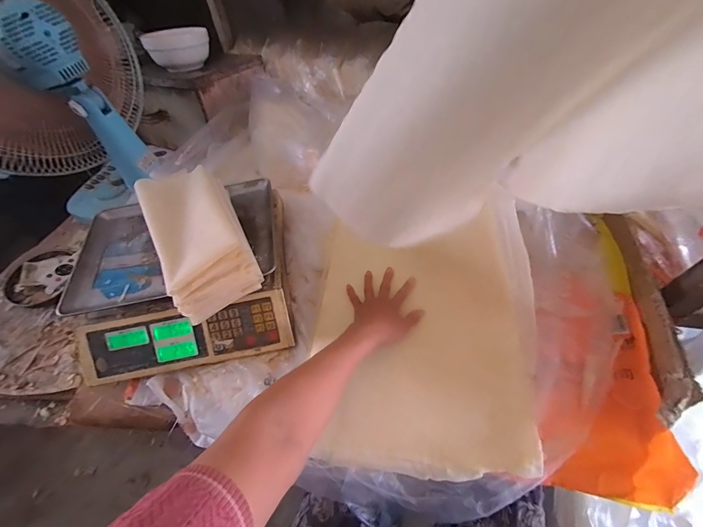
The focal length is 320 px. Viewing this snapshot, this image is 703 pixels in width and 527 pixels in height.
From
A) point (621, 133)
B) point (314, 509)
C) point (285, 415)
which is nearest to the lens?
point (621, 133)

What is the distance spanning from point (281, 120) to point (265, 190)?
0.218 m

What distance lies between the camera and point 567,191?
0.259 metres

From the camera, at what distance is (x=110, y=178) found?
0.800 metres

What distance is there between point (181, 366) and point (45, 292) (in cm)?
39.0

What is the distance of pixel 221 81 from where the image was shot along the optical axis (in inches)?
31.41

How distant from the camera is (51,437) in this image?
0.936 metres

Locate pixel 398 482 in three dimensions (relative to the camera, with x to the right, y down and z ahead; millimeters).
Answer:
(65, 303, 446)

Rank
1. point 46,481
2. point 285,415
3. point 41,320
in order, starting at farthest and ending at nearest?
point 46,481 > point 41,320 > point 285,415

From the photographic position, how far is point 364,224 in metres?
0.310

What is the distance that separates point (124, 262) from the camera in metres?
0.558

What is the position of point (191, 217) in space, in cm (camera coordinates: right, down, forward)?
(-24.3, -7.0, 49.0)

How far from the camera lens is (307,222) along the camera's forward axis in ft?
2.221

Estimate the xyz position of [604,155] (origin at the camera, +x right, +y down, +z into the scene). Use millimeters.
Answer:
(171, -73, 218)

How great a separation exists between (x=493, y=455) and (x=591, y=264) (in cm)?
37.3

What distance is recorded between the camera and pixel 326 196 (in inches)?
12.06

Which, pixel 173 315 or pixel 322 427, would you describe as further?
pixel 173 315

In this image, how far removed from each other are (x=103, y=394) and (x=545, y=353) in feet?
2.357

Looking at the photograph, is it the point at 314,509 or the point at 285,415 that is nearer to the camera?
the point at 285,415

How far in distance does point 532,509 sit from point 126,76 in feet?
3.687

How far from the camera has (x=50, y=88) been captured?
1.920 feet

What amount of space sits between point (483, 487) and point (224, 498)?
349mm

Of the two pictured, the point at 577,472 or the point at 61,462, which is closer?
the point at 577,472
